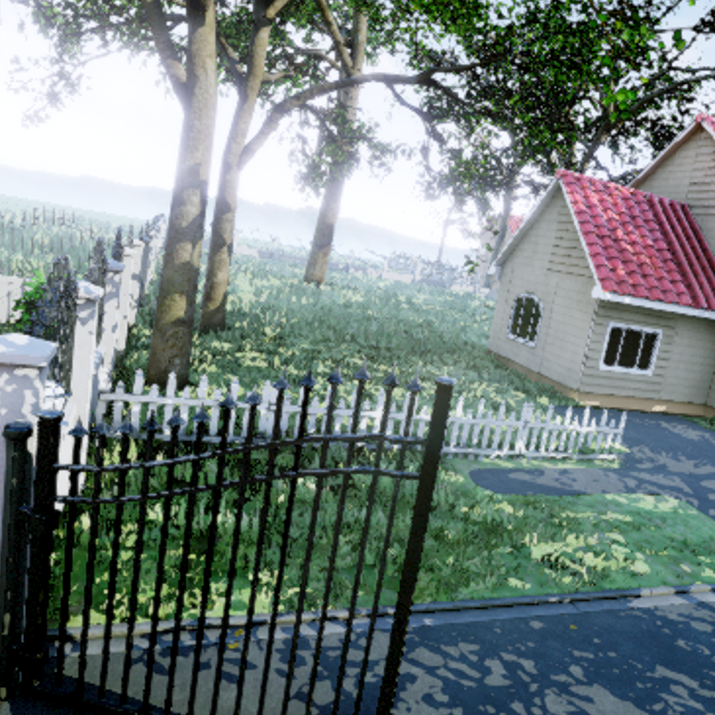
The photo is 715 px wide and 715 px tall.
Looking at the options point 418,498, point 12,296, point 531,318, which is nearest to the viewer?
point 418,498

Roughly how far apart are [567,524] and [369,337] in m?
12.2

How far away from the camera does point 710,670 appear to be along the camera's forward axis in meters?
5.97

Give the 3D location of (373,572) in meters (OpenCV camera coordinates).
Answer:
(0.22, 2.53, 7.31)

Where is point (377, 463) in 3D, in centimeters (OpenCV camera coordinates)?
(15, 68, 398)

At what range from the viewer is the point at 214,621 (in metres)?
6.02

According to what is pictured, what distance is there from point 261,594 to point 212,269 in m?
11.8

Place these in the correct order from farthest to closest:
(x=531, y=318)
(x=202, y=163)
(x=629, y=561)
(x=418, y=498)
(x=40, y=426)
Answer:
(x=531, y=318)
(x=202, y=163)
(x=629, y=561)
(x=40, y=426)
(x=418, y=498)

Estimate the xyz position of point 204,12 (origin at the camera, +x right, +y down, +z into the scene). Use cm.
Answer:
(-252, -594, 1159)

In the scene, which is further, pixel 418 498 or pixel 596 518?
pixel 596 518

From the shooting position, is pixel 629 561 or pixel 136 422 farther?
pixel 136 422

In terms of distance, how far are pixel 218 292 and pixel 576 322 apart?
996 cm

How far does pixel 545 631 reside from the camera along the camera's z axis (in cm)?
642

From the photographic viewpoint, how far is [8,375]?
4.62 metres

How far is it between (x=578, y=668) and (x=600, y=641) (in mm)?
652

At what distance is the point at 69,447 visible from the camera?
784 cm

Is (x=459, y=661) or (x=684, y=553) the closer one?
(x=459, y=661)

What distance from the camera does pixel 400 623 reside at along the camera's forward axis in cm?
405

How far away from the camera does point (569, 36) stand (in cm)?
1429

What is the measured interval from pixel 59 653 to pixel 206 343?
40.5 ft

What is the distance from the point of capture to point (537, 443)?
12.2m

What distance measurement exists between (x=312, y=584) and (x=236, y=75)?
46.1 feet

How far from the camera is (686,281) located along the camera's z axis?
57.7 feet
